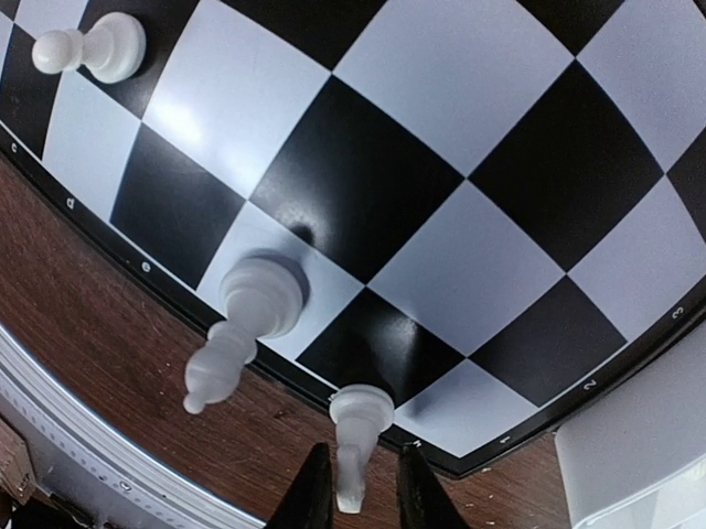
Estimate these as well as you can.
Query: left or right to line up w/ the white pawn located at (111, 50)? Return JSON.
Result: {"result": "left"}
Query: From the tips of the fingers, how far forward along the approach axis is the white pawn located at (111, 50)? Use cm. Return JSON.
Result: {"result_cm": 0.5}
